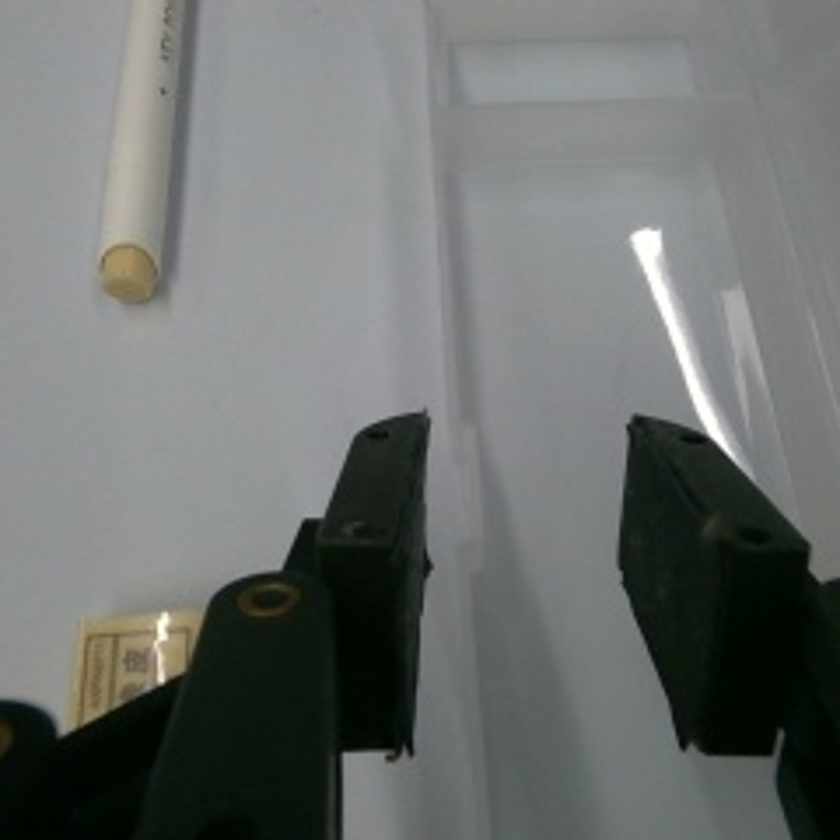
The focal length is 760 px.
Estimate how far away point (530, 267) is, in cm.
17.1
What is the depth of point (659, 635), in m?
0.087
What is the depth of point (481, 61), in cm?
19.5
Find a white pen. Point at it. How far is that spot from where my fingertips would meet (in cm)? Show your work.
Where the fingertips would meet: at (510, 464), depth ≈ 11.2 cm
White pen: at (134, 211), depth ≈ 16.4 cm
Forward = object depth − fingertip depth = 16.4 − 11.2 = 5.2 cm
Right of the fingertips ≈ -7.7 cm
Down from the fingertips ≈ -5.1 cm
Total distance = √(forward² + right² + down²) = √(5.2² + (-7.7)² + (-5.1)²) = 10.6 cm
